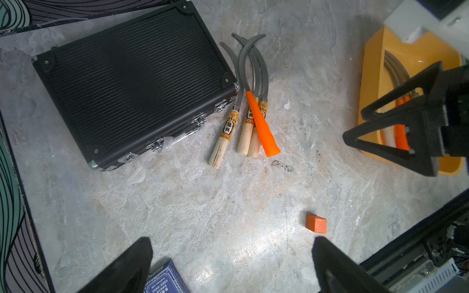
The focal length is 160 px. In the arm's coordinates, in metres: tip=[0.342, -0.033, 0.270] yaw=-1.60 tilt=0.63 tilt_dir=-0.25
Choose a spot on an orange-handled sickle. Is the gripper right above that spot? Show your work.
Orange-handled sickle: at (267, 141)
Going straight down, the gripper lands at: (211, 193)
Error right in the image ≈ 0.111 m
Error up in the image ≈ 0.100 m
Image right, in the arm's axes = (cos(yaw), sin(yaw)) = (cos(-1.60), sin(-1.60)) = (-0.029, -1.000)
Image up, in the arm's axes = (-sin(yaw), cos(yaw)) = (1.000, -0.029)
Move = error right × image right + error up × image up = 0.111 × (-0.029, -1.000) + 0.100 × (1.000, -0.029) = (0.097, -0.114) m
Target = tip + move = (0.342, -0.033) + (0.097, -0.114) = (0.439, -0.147) m
Distance to move = √(0.097² + (-0.114)²) = 0.150 m
Lined up (within 0.02 m)? 0.150 ≥ 0.02, so no
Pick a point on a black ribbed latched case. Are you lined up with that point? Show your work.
Black ribbed latched case: at (134, 82)
Going straight down, the gripper lands at: (211, 193)
Error right in the image ≈ -0.143 m
Error up in the image ≈ 0.189 m
Image right, in the arm's axes = (cos(yaw), sin(yaw)) = (cos(-1.60), sin(-1.60)) = (-0.029, -1.000)
Image up, in the arm's axes = (-sin(yaw), cos(yaw)) = (1.000, -0.029)
Move = error right × image right + error up × image up = -0.143 × (-0.029, -1.000) + 0.189 × (1.000, -0.029) = (0.193, 0.138) m
Target = tip + move = (0.342, -0.033) + (0.193, 0.138) = (0.535, 0.105) m
Distance to move = √(0.193² + 0.138²) = 0.237 m
Lined up (within 0.02 m)? 0.237 ≥ 0.02, so no
